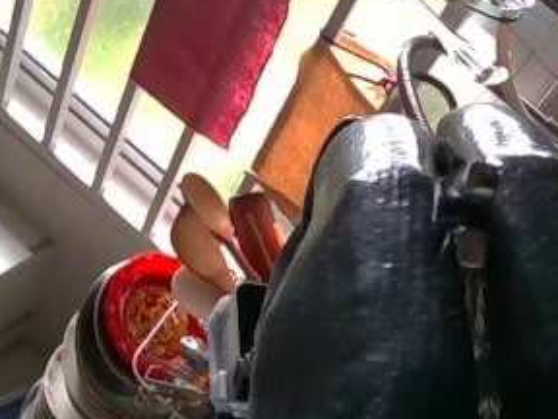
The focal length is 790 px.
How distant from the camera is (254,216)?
91.7 centimetres

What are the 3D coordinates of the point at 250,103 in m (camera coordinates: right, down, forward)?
(-0.031, -0.122, 0.889)

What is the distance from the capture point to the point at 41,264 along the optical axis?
1239mm

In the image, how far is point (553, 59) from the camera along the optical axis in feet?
2.209

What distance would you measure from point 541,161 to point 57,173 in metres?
1.106

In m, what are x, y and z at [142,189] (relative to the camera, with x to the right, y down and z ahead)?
(-0.188, -0.031, 1.107)

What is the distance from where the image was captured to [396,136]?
0.075m

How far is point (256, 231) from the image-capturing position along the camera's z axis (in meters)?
0.913

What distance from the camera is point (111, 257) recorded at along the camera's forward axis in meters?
1.141

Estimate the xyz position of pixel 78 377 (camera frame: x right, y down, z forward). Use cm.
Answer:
(-24.4, 20.4, 99.5)

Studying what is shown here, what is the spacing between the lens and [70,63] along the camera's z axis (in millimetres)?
1032

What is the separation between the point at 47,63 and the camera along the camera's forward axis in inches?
44.48

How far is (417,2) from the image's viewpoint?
0.657m

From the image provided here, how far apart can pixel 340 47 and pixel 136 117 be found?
0.363 metres
